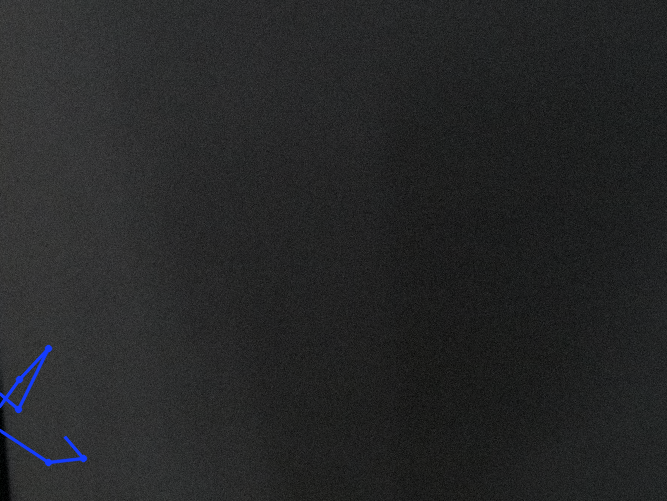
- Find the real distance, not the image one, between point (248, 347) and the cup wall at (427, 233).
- 1.7 centimetres
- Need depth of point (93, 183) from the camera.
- 5.1 centimetres
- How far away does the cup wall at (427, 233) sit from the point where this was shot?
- 4.8 centimetres
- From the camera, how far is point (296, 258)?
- 4.9 centimetres
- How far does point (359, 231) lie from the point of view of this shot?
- 4.8 centimetres
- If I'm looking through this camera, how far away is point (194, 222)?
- 4.9 centimetres
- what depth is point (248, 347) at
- 5.2 centimetres
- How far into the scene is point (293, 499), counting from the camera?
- 5.6 centimetres
